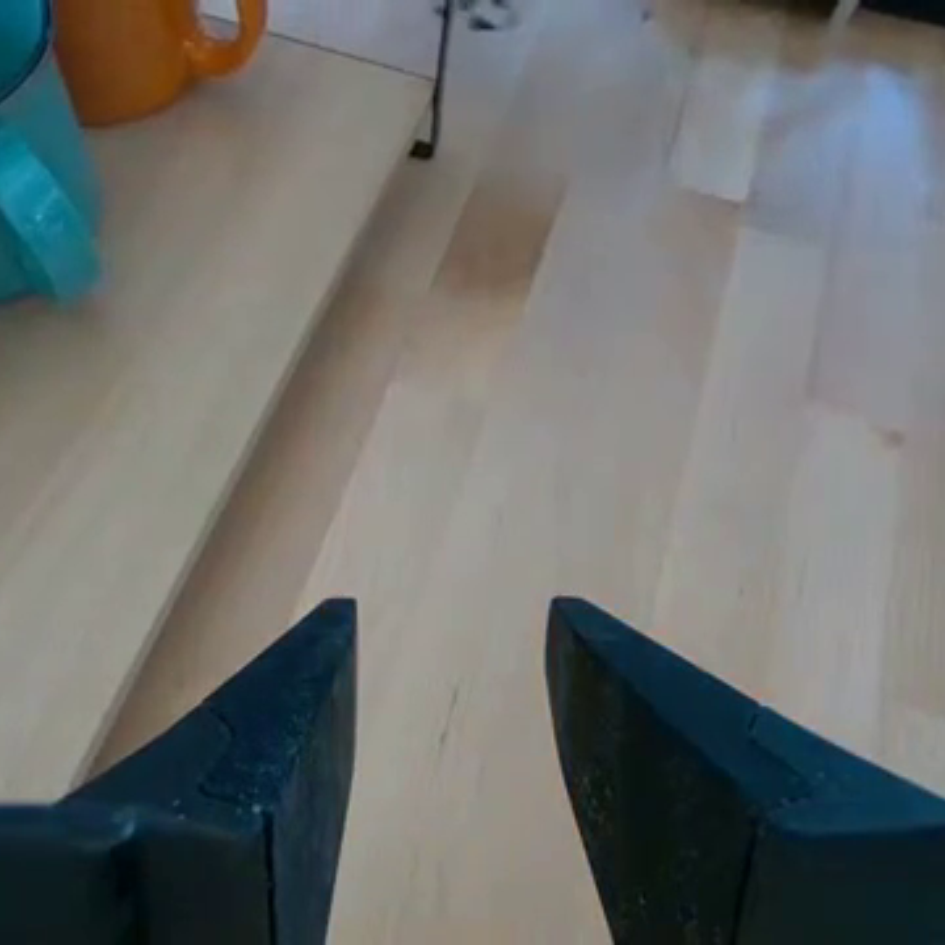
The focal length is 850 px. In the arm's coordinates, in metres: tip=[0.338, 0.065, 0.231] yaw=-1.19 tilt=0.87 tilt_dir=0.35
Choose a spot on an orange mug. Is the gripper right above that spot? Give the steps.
Orange mug: pixel (137, 48)
Where the gripper would land: (382, 845)
Offset right in the image ≈ -0.108 m
Offset up in the image ≈ 0.314 m
Image right, in the arm's axes = (cos(yaw), sin(yaw)) = (cos(-1.19), sin(-1.19)) = (0.372, -0.928)
Image up, in the arm's axes = (-sin(yaw), cos(yaw)) = (0.928, 0.372)
Move = offset right · image right + offset up · image up = -0.108 · (0.372, -0.928) + 0.314 · (0.928, 0.372) = (0.251, 0.217) m
Target = tip + move = (0.338, 0.065) + (0.251, 0.217) = (0.589, 0.282) m
Distance to move = √(0.251² + 0.217²) = 0.332 m
Lined up (within 0.02 m)? 0.332 ≥ 0.02, so no
